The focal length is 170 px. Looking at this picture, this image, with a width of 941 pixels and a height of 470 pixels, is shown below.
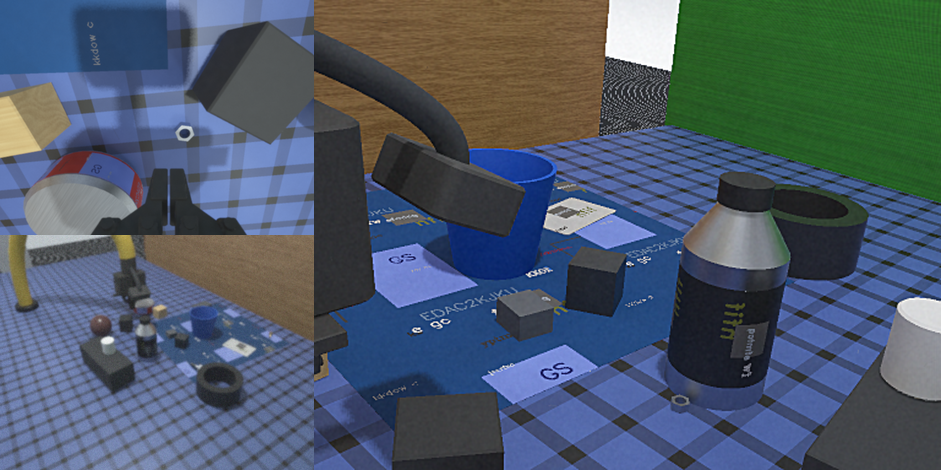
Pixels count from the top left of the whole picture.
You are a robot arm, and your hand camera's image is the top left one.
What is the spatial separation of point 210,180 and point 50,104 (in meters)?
0.14

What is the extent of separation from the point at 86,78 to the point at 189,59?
72 mm

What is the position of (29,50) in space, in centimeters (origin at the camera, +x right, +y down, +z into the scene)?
(-8.1, -4.3, 11.4)

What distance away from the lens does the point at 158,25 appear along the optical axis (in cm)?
10.4

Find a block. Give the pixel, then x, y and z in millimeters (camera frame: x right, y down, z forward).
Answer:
[260, 80], at (45, -16, 70)

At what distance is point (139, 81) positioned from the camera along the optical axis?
11.9 centimetres

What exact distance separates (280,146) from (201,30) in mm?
115

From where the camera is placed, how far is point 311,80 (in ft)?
0.23

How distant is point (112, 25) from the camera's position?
0.10 meters

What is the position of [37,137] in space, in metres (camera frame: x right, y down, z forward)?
(-0.068, 0.011, 0.101)

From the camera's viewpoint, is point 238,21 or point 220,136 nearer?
point 238,21

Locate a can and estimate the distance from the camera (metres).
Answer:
(81, 197), 0.117 metres

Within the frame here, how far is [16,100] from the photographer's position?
0.305ft

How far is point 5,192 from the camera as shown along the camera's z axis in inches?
6.53

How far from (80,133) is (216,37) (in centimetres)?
12.3

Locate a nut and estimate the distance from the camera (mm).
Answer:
(185, 135), 131 mm

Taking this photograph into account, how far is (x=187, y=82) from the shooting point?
0.12 metres

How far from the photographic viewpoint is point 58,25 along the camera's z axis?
10.7 centimetres
